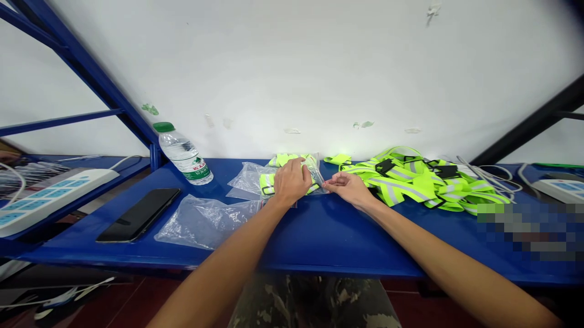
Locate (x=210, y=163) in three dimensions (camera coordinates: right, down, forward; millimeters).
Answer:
(-324, -8, 570)

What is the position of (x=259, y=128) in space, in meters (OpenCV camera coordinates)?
(-0.104, -0.152, 0.458)

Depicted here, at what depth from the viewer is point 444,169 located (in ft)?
1.313

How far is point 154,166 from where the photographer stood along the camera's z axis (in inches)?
20.31

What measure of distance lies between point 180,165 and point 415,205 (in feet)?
1.971

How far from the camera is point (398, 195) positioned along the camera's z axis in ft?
1.035

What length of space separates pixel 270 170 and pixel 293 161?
0.082 meters

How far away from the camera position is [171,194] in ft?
1.267

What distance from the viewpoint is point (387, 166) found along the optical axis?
1.305ft

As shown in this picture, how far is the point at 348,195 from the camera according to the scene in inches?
11.51

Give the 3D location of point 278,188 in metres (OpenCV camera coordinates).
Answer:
(-0.029, 0.071, 0.318)

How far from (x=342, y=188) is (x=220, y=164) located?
484 mm

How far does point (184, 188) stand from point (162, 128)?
238 millimetres

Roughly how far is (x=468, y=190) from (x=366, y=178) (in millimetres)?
205

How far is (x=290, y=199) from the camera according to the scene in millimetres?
301

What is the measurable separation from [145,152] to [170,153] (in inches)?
14.94

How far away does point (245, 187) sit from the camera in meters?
0.390

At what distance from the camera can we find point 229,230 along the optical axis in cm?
29.0
